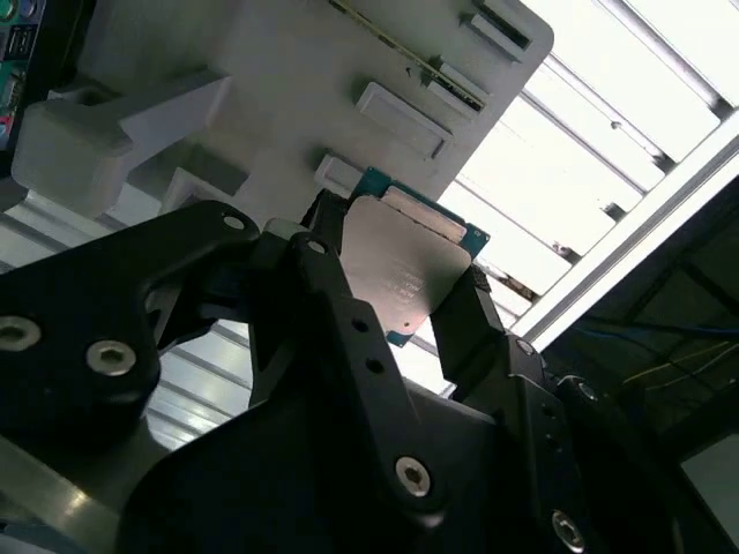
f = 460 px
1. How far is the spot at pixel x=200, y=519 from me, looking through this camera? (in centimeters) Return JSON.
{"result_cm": 5}
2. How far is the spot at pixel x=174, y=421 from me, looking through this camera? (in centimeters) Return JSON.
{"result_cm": 41}
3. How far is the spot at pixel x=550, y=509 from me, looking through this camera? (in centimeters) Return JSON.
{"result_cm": 7}
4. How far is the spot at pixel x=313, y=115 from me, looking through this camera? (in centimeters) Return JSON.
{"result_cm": 27}
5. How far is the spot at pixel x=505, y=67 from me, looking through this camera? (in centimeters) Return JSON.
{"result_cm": 25}
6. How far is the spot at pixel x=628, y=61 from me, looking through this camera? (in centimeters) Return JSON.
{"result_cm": 26}
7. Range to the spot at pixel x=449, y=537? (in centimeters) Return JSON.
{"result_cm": 6}
